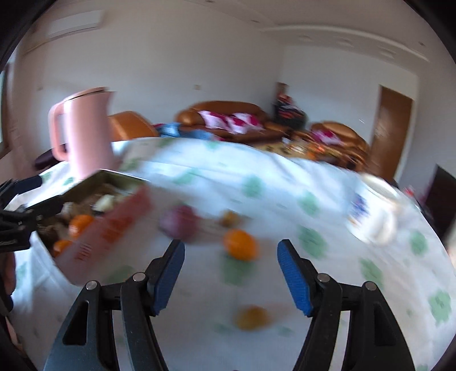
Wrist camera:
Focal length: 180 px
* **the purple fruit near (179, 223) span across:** 4.5 cm
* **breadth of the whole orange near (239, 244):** 3.9 cm
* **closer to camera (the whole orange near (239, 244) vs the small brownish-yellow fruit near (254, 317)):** The small brownish-yellow fruit
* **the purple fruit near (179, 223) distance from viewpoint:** 20.0 cm
